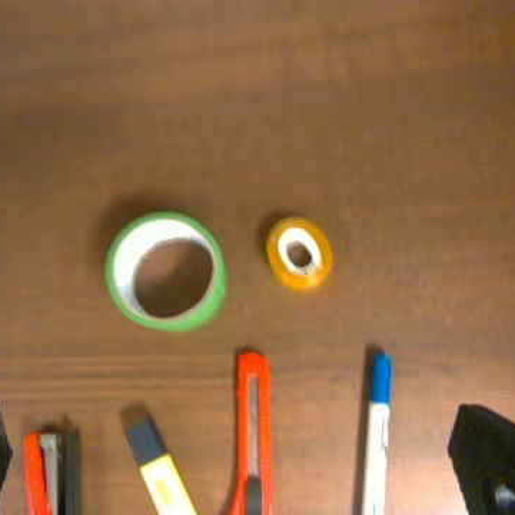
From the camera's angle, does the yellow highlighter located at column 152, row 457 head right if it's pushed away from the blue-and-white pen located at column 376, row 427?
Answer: no
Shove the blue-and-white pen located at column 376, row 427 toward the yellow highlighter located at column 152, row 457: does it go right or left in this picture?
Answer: left
